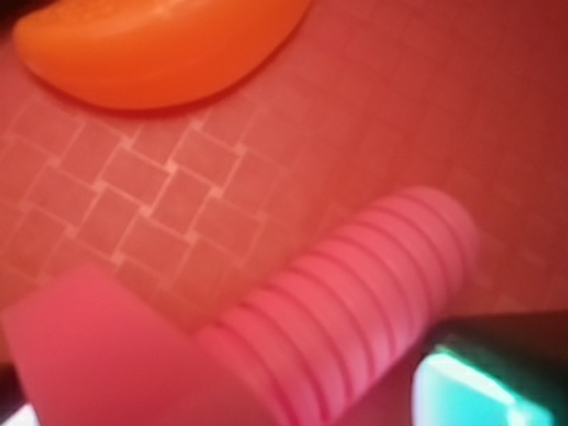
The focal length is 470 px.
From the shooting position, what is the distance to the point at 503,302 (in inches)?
3.22

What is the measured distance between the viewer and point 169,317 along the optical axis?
70 millimetres

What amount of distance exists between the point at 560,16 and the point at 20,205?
112mm

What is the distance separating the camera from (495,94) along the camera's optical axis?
91 millimetres

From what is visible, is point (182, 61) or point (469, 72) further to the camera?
point (469, 72)

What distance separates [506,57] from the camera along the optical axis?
0.094 m

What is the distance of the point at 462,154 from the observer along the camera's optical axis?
8.7 centimetres

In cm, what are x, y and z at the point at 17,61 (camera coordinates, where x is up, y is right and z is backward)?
(2.5, -4.4, -7.4)

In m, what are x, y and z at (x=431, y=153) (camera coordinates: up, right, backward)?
(0.011, 0.026, -0.085)

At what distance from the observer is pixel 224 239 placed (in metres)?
0.074

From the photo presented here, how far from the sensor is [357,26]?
0.290ft

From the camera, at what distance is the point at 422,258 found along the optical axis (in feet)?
0.216

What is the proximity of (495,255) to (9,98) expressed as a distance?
0.284 feet

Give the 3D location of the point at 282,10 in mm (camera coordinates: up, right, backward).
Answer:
(32, 0, -74)

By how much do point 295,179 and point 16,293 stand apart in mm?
47

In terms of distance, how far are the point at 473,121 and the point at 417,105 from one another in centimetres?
1.1

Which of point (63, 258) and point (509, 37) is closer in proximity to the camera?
point (63, 258)

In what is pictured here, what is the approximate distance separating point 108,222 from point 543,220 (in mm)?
77

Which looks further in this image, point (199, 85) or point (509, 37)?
point (509, 37)

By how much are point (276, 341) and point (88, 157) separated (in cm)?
4.3

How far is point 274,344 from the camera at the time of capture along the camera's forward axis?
5.5cm
